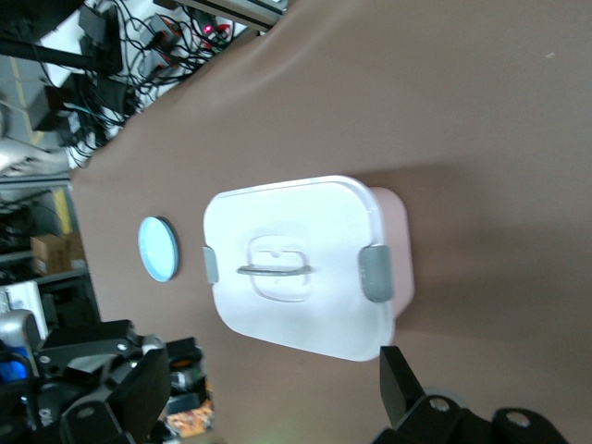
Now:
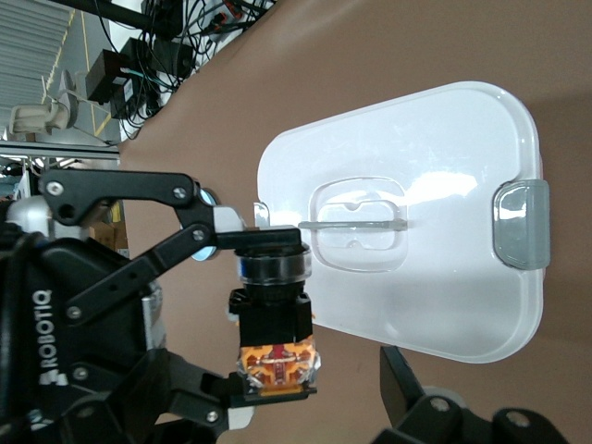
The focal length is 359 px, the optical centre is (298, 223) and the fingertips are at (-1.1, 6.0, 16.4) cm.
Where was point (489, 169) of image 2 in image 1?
[355, 238]
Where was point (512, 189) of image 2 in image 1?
[368, 251]
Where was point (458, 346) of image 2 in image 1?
[346, 351]
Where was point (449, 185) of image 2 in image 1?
[333, 246]
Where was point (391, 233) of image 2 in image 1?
[302, 275]
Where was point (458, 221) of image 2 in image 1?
[340, 270]
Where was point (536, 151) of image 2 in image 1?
[382, 226]
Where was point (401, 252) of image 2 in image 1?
[309, 288]
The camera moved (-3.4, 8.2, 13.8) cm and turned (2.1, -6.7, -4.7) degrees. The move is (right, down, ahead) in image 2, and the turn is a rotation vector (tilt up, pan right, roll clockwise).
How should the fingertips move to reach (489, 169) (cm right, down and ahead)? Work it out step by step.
In image 1: (355, 238)
Lens distortion: small
Corrected for the turn = (355, 238) rotated by (-2.1, 6.7, 4.7) degrees = (397, 258)
Parallax in x = 397 - 489 = -92 px
Pixels from centre = 397 - 298 = 99 px
Depth = (focal length · move right - pixels from centre · move ahead) / parallax = (359 · (-3.4) - 99 · 13.8) / (-92) = (-1220.6 - 1366.2) / (-92) = -2586.8 / (-92) = 28.1 cm
Right of the camera ≈ 15.1 cm
Down from the camera ≈ -4.3 cm
Offset = (right, down, depth) - fingertips = (15.1, -4.3, 28.1) - (-1.1, 6.0, 16.4) = (16.2, -10.3, 11.7) cm
Between the fingers? no
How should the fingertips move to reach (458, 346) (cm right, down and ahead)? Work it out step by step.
In image 1: (346, 351)
Lens distortion: small
Corrected for the turn = (346, 351) rotated by (-2.1, 6.7, 4.7) degrees = (379, 374)
Parallax in x = 379 - 458 = -79 px
Pixels from centre = 379 - 298 = 81 px
Depth = (focal length · move right - pixels from centre · move ahead) / parallax = (359 · (-3.4) - 81 · 13.8) / (-79) = (-1220.6 - 1117.8) / (-79) = -2338.4 / (-79) = 29.6 cm
Right of the camera = (x - centre x) · depth / focal length = (458 - 298) · 29.6 / 359 = 13.2 cm
Down from the camera = (y - centre y) · depth / focal length = (346 - 223) · 29.6 / 359 = 10.1 cm
Offset = (right, down, depth) - fingertips = (13.2, 10.1, 29.6) - (-1.1, 6.0, 16.4) = (14.3, 4.1, 13.2) cm
Between the fingers? no
